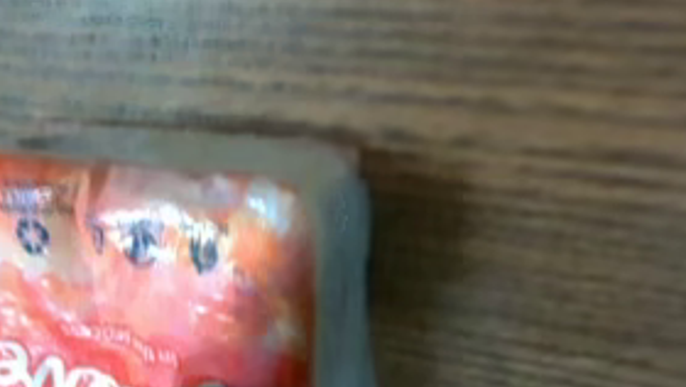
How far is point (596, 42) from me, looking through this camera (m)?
0.098 meters, roughly.
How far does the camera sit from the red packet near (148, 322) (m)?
Maybe 0.097 meters.
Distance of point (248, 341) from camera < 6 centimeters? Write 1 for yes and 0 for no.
0
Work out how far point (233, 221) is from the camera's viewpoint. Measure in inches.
It's about 3.6 inches away.
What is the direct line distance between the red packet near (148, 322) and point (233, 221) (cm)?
Straight line: 1.8 centimeters.
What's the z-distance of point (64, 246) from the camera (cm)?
It's about 9.9 centimeters away.
